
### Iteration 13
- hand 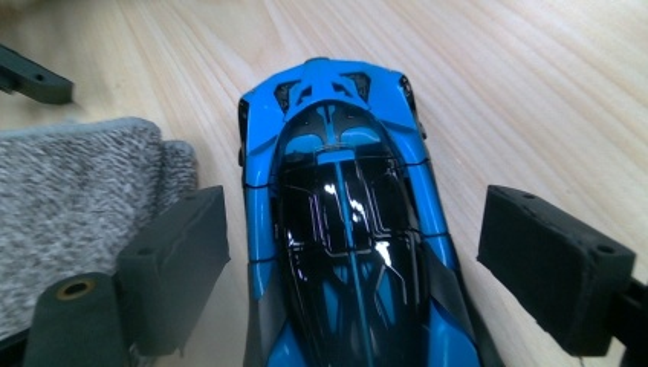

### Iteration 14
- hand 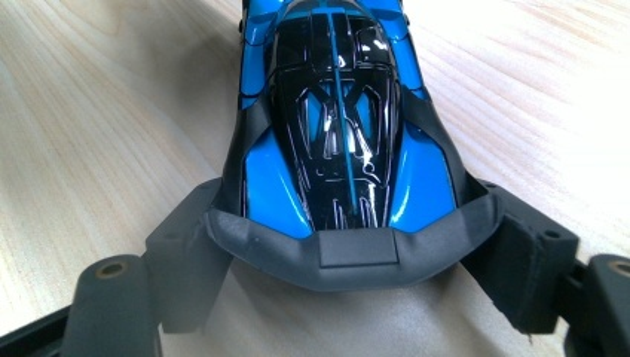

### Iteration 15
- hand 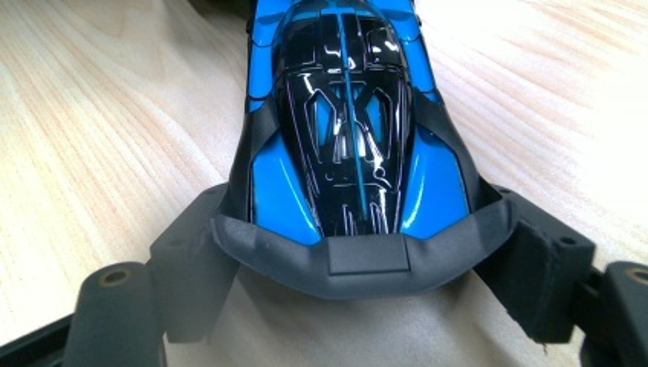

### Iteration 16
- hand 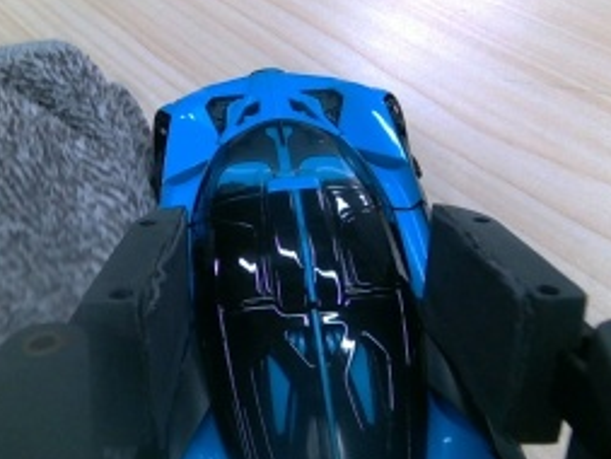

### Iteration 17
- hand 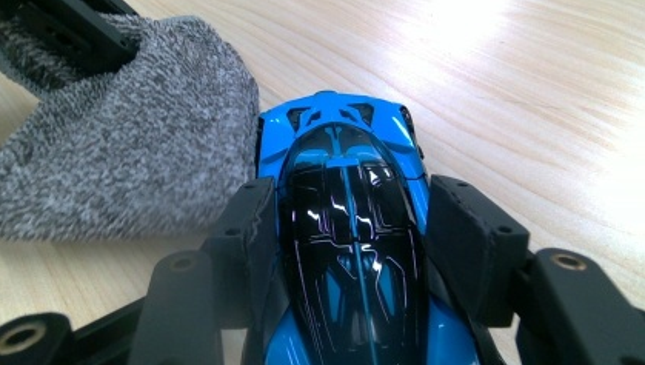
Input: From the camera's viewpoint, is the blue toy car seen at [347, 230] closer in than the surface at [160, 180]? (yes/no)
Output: Yes
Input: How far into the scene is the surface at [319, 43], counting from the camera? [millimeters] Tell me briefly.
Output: Depth: 217 mm.
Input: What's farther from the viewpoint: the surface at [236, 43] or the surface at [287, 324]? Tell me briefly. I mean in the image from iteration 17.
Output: Looks like the surface at [236, 43].
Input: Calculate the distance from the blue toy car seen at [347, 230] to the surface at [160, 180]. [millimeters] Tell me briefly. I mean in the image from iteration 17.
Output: The distance is about 73 mm.
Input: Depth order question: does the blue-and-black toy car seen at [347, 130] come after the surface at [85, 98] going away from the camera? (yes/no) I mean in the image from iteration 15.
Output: No
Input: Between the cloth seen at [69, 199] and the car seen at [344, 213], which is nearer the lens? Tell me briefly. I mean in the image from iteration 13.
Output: The car.
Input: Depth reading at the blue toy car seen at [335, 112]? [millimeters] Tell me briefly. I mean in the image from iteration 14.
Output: The depth is 76 mm.
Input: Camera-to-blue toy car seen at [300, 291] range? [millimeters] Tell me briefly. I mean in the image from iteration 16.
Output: It's about 84 mm away.
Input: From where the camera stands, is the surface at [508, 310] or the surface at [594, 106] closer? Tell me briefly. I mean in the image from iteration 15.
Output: The surface at [508, 310] is closer.
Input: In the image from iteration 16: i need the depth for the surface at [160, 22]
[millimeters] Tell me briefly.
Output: About 201 mm from the camera.
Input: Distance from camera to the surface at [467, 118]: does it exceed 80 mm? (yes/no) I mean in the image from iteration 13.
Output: Yes
